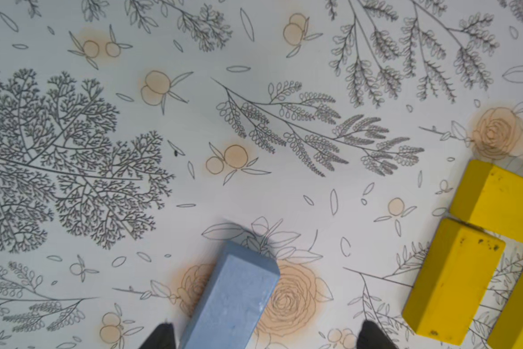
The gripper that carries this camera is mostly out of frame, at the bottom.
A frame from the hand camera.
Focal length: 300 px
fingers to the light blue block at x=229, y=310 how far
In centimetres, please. 5.5 centimetres.
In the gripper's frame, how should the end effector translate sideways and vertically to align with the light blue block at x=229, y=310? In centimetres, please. Left by 1.5 centimetres and down by 3.6 centimetres.
